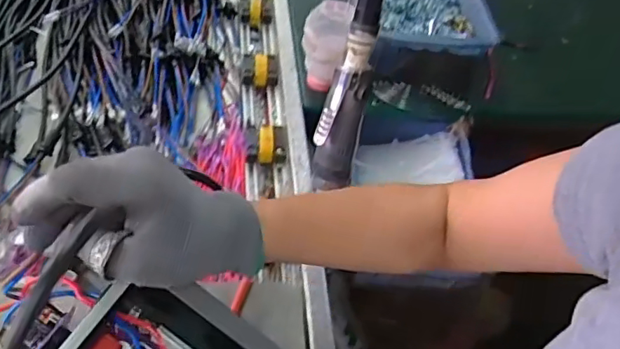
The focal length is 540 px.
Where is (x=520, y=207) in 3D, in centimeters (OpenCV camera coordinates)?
(14.8, 2.3, 40.2)

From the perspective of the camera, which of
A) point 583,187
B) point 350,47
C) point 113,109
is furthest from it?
point 113,109

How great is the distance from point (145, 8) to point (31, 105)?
0.259 metres

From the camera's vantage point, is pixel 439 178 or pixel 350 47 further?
pixel 439 178

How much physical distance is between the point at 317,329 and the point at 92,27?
0.552 meters

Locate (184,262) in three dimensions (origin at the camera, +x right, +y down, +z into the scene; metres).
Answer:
(-0.078, 0.054, 0.329)

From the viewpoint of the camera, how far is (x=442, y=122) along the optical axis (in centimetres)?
75.4

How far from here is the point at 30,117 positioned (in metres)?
0.721

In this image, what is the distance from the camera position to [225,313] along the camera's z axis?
13.79 inches

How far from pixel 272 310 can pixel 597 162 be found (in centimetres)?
30.7

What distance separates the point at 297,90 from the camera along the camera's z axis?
712 mm

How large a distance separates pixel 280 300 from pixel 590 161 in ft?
0.977

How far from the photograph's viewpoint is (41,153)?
0.661 meters

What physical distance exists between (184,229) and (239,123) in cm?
43.6

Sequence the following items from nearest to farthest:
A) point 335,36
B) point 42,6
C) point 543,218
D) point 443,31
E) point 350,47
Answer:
point 543,218 < point 350,47 < point 335,36 < point 443,31 < point 42,6

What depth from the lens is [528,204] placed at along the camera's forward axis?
397mm

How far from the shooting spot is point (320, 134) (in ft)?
1.808

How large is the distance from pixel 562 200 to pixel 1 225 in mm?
580

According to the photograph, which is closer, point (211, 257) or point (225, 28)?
point (211, 257)

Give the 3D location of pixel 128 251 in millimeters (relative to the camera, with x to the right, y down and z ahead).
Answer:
(-108, 46, 313)

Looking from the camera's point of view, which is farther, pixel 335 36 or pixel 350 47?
pixel 335 36

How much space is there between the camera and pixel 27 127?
71.2 cm

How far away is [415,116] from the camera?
74.0 cm
